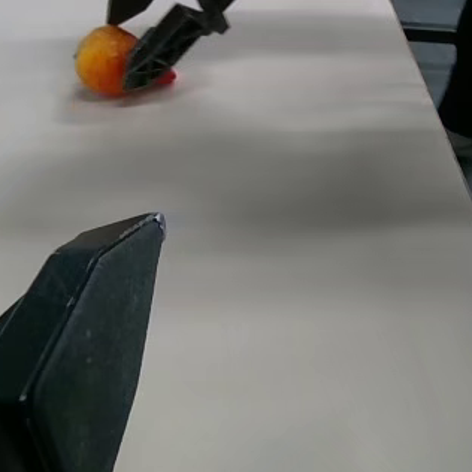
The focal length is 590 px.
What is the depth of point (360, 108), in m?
0.410
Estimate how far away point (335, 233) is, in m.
0.324
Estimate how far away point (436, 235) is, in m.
0.321
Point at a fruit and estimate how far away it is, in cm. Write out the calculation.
Location: (103, 61)
Edge pixels: (96, 94), (111, 26)
Size in the image = √((111 - 96)² + (94 - 26)²) = 70 px
Actual size ≈ 4.9 cm
Depth = focal length · actual size / size in the image = 590 · 4.9 / 70 = 41.3 cm
